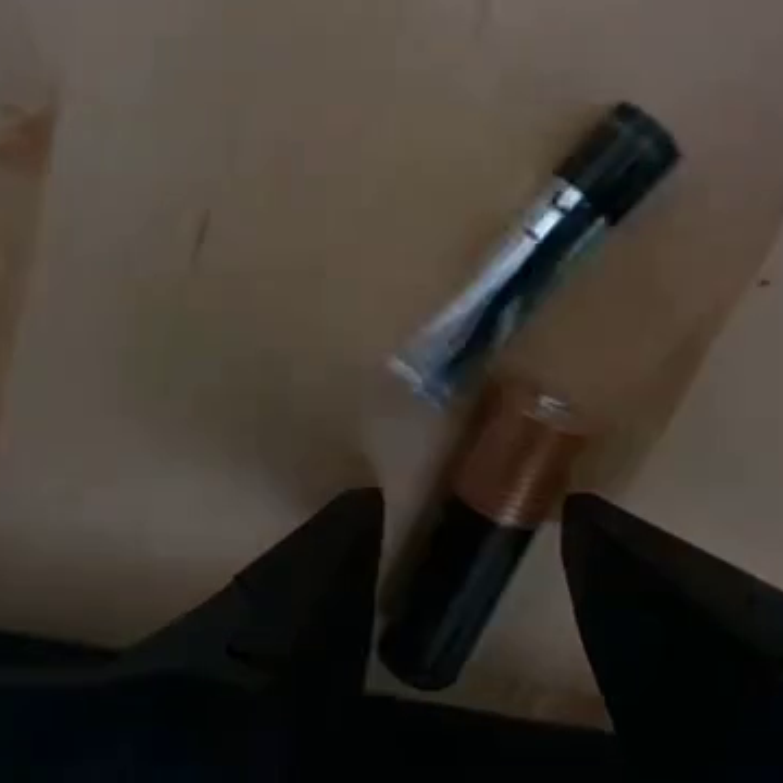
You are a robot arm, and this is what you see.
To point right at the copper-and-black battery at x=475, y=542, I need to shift 0.1 centimeters right and 0.1 centimeters down.
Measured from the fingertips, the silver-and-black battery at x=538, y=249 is 4.3 centimeters away.
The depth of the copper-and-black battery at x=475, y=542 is 10.6 centimeters.
